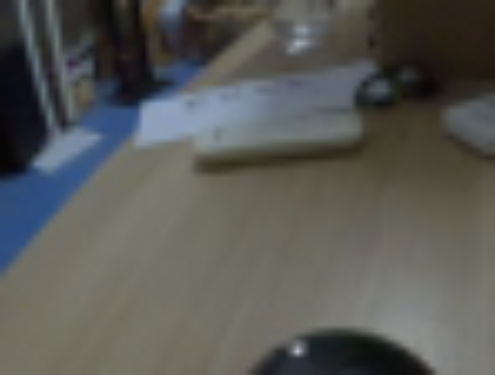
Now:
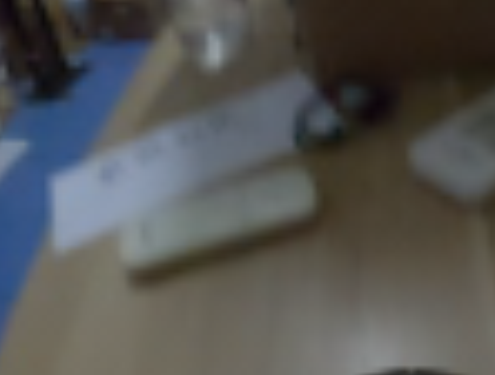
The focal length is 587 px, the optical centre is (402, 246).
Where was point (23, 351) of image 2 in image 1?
[89, 203]
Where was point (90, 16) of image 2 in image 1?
[181, 35]
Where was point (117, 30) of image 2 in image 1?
[204, 52]
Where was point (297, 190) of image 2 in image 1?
[349, 123]
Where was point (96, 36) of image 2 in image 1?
[184, 55]
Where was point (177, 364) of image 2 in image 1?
[220, 221]
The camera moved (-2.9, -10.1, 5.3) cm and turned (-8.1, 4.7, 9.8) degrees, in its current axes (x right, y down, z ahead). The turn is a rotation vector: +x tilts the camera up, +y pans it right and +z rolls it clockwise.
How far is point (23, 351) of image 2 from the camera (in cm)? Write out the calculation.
In image 1: (89, 203)
Lens distortion: too large to triangulate
Depth ≈ 28.7 cm
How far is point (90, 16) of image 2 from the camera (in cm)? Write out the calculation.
In image 1: (181, 35)
Lens distortion: too large to triangulate
Depth ≈ 236.0 cm
